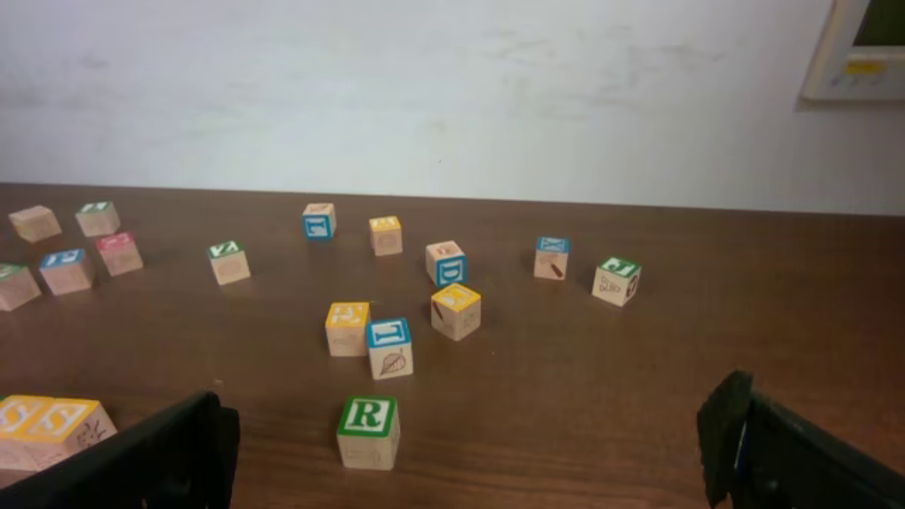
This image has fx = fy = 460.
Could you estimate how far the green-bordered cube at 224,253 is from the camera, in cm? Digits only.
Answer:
44.2
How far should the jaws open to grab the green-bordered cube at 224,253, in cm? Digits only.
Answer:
3.2
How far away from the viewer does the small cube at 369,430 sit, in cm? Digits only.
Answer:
26.0
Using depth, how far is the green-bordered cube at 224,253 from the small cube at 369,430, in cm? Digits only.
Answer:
27.0
